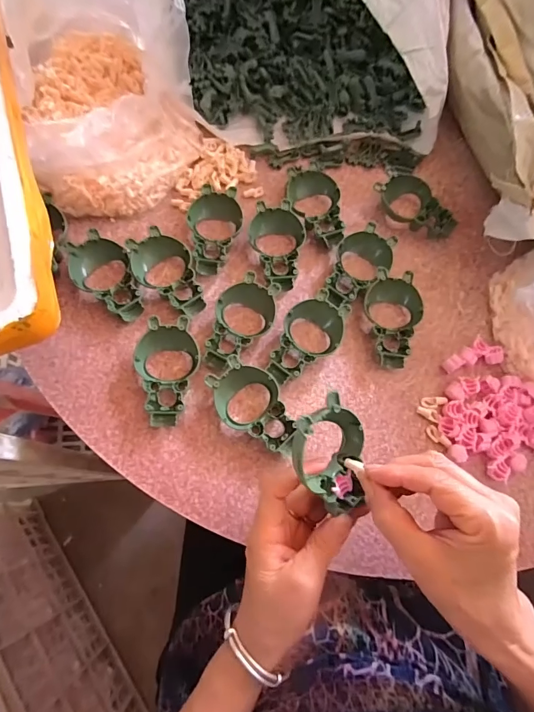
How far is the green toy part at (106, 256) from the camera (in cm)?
40.3
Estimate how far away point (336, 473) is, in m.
0.272
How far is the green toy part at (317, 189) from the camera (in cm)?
44.5
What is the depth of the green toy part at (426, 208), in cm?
45.7
